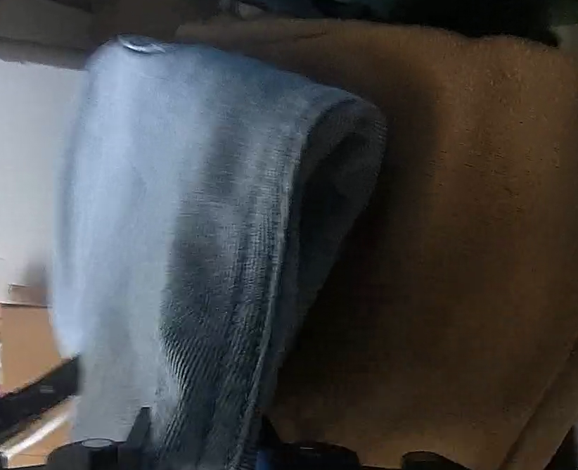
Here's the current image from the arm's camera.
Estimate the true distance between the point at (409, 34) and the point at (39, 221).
I'd say 39.9 cm.
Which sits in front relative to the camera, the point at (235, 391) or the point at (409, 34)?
Going with the point at (235, 391).
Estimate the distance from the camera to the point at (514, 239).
Close to 11.9 cm.
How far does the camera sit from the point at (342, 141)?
Roughly 13.3 cm from the viewpoint.
